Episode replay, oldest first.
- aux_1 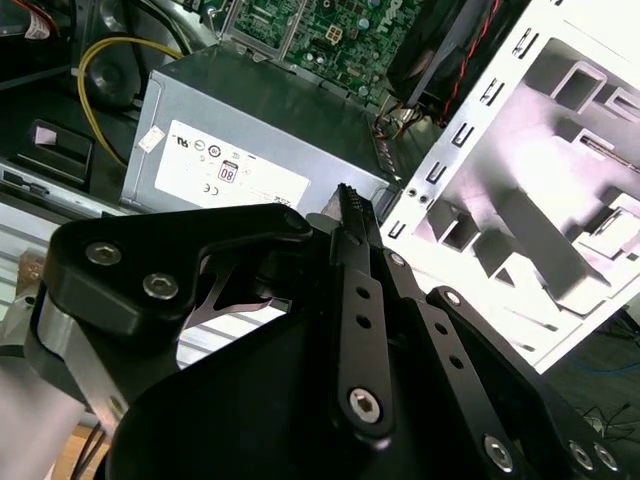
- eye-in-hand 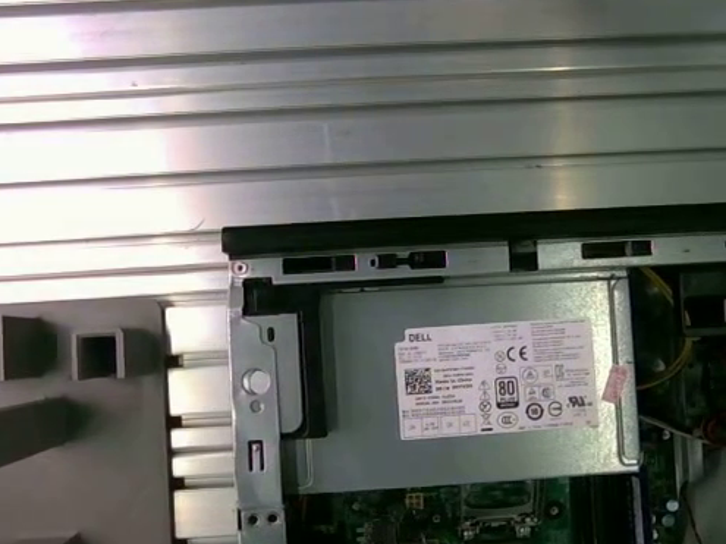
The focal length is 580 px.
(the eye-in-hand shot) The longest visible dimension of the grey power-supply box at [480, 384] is 0.111 m.
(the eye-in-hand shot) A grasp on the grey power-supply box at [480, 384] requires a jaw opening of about 0.078 m.
